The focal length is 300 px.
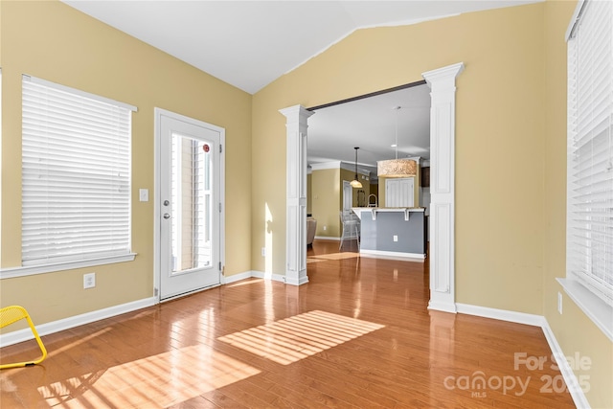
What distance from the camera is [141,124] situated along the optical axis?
3137mm

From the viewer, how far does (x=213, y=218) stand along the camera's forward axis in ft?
12.9

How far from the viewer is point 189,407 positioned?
5.08 ft

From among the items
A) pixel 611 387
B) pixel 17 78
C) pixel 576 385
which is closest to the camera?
pixel 611 387

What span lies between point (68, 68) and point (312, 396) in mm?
3184

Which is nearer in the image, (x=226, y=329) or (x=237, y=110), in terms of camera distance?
(x=226, y=329)

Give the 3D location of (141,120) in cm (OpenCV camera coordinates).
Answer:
(-171, -87, 314)

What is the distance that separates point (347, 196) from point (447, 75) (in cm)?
798

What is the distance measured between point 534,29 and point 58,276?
459cm

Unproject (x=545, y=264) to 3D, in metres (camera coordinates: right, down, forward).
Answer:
(2.01, 0.51, 2.55)

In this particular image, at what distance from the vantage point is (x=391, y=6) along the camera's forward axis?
9.97 feet

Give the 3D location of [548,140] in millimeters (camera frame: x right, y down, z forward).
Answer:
(1973, -524, 2473)

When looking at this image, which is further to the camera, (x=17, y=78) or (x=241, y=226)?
(x=241, y=226)

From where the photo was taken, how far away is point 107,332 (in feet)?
8.15

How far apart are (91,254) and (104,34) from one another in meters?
2.06

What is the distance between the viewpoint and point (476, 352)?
2.14 m

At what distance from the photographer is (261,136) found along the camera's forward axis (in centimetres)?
450

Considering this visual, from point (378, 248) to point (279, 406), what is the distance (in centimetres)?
544

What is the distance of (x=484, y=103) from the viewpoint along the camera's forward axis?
2863mm

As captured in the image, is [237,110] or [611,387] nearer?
[611,387]

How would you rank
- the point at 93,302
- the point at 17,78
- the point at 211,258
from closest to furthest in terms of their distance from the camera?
1. the point at 17,78
2. the point at 93,302
3. the point at 211,258

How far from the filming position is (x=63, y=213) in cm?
259

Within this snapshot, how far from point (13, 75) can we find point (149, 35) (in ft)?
4.12
